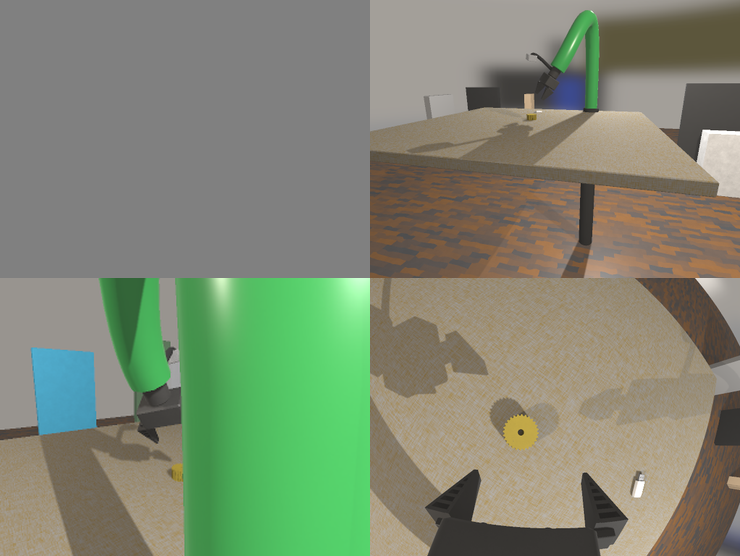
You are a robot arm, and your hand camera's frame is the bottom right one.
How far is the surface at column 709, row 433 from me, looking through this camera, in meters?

1.715 m

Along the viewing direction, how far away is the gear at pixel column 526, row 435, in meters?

0.225 m

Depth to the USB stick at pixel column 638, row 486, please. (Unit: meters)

0.283 m

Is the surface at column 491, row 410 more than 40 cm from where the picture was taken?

No

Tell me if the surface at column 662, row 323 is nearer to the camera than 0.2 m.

No

